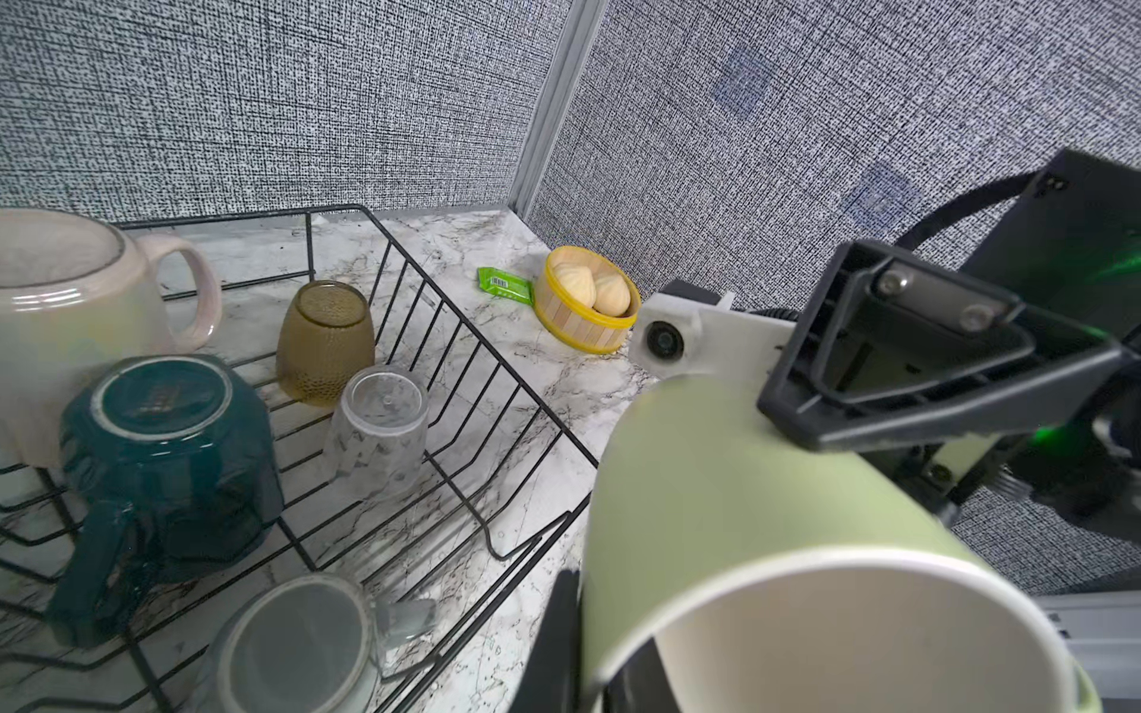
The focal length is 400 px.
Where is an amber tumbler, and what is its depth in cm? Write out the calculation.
Location: (327, 328)
Edge pixels: (315, 405), (340, 282)
Apparent size = sqrt((340 - 315)^2 + (405 - 282)^2) = 126 px
Physical size ≈ 9.9 cm
Distance from the camera = focal length * physical size / apparent size = 400 * 9.9 / 126 = 31.4 cm
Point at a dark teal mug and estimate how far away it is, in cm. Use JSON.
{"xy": [164, 432], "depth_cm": 17.6}
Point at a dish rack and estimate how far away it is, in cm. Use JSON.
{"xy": [410, 545], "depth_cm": 31.5}
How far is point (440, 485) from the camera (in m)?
0.35
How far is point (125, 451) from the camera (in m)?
0.17
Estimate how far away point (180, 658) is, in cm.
22.7
